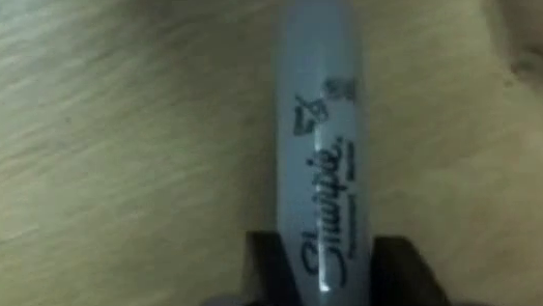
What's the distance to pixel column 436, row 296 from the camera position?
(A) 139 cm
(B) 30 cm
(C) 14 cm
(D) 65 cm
(C)
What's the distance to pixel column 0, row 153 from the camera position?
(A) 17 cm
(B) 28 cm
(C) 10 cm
(B)
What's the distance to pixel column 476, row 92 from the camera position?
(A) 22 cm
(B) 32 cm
(B)
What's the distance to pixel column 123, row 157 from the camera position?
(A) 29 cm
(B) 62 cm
(A)
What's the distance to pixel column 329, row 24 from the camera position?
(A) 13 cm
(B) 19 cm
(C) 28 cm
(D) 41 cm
(B)
